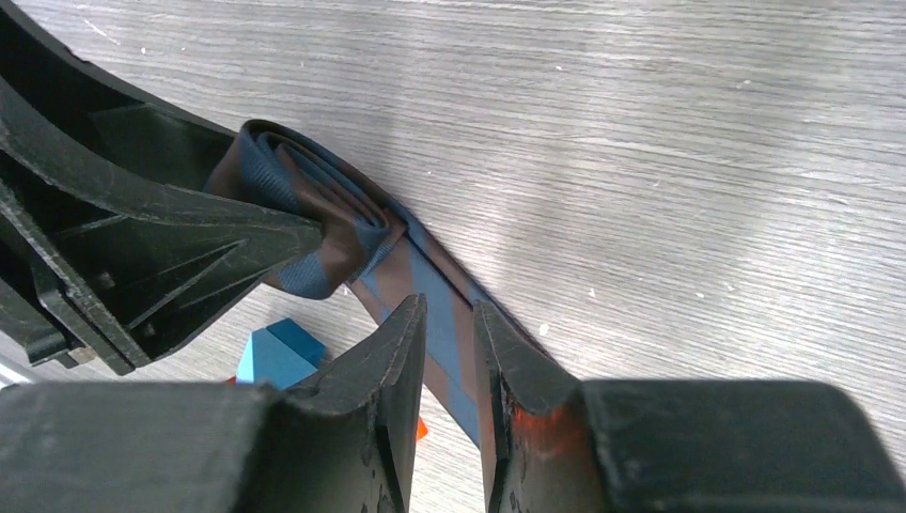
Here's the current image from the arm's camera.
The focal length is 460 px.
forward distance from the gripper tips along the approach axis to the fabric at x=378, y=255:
7 centimeters
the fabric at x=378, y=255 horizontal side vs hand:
Left
